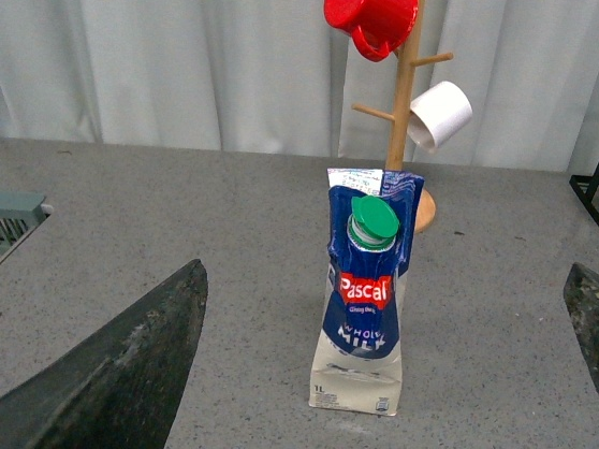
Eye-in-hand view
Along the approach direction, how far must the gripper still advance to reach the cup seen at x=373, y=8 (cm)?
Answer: around 36.2 cm
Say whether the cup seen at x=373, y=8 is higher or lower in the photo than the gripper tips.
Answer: higher
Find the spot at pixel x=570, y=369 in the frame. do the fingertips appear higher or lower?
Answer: higher
